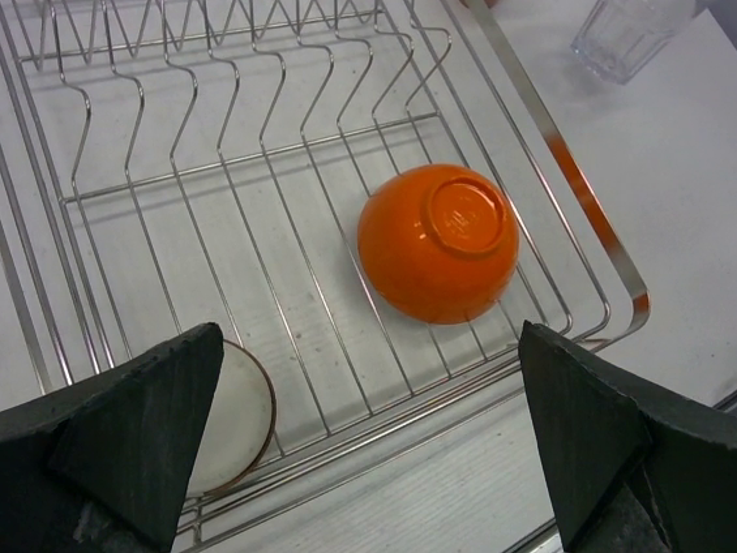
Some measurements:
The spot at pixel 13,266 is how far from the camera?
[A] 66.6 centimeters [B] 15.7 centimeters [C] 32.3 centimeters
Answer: [C] 32.3 centimeters
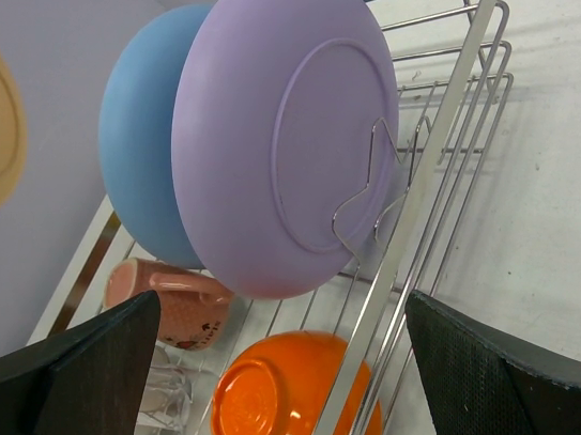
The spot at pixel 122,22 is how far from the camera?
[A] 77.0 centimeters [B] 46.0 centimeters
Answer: [A] 77.0 centimeters
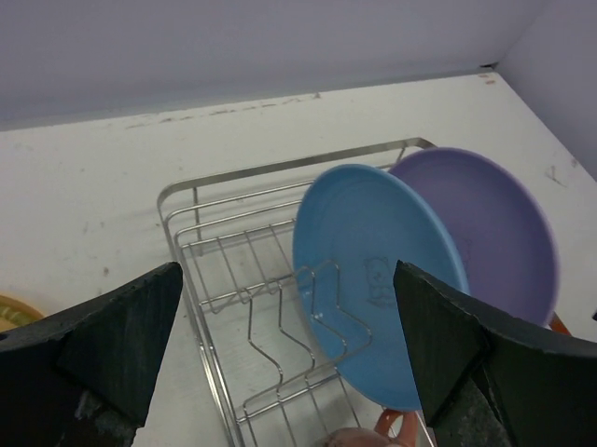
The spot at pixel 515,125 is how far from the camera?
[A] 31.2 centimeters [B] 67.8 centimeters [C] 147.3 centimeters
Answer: [B] 67.8 centimeters
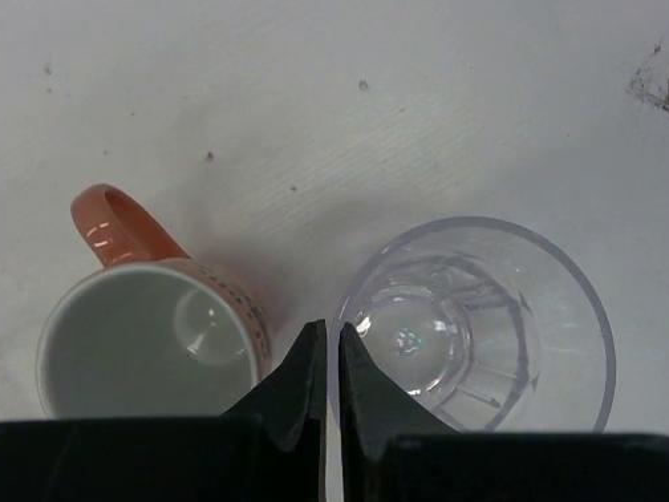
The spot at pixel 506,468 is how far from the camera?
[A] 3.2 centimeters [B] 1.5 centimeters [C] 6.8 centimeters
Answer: [A] 3.2 centimeters
